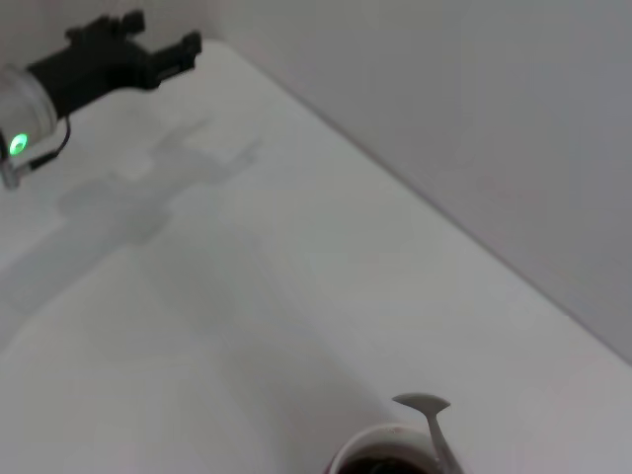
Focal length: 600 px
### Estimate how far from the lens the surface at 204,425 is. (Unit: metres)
0.412

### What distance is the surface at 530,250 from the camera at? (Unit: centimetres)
49.4

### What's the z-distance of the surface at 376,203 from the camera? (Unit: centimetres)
57.9

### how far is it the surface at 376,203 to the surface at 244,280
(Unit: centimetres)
15.8

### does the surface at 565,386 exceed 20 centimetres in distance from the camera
Yes.

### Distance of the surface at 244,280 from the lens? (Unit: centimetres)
50.0

